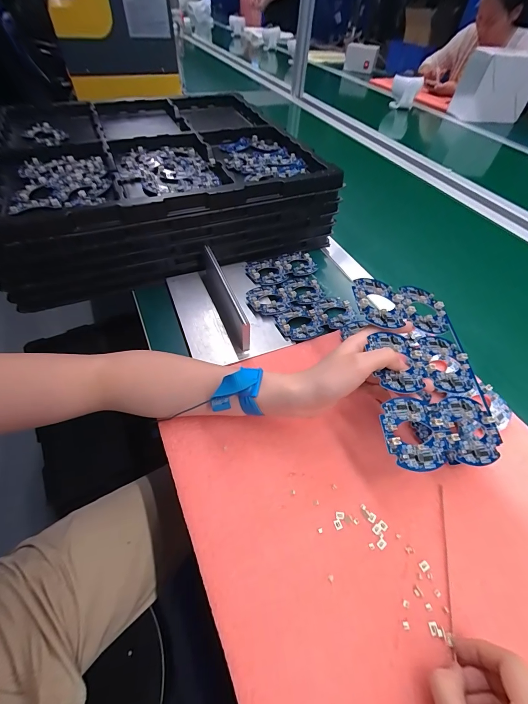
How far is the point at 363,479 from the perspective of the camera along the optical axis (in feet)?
1.03

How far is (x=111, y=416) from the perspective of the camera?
0.71 metres

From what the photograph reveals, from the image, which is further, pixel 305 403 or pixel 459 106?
pixel 459 106

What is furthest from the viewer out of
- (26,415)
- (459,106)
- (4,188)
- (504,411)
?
(459,106)

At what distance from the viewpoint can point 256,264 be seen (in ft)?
1.71

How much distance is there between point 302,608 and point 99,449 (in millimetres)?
596

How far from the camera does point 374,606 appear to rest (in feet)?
0.82

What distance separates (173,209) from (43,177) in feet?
0.74

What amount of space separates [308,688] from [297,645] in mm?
23

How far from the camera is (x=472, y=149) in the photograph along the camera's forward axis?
51.12 inches

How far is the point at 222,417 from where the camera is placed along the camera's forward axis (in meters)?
0.35

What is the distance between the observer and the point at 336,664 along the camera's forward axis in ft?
0.75

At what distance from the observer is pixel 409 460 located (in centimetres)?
26.9

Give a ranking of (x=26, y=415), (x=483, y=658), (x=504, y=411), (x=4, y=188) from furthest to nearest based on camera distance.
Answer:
(x=4, y=188) > (x=504, y=411) > (x=26, y=415) > (x=483, y=658)

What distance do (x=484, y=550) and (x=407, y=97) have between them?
1559 millimetres

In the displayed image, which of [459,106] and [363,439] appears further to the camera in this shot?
[459,106]

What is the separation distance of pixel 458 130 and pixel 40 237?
160.0 centimetres

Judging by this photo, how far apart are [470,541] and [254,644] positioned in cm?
20.9

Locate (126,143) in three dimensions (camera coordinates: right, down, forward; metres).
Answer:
(-0.244, -0.368, 0.541)

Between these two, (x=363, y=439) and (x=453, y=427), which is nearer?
(x=453, y=427)

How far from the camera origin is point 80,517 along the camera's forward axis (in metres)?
0.47

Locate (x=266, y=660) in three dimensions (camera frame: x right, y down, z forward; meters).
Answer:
(0.002, 0.231, 0.229)

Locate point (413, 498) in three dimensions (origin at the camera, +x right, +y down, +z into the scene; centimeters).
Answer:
(14.8, 14.5, 30.4)
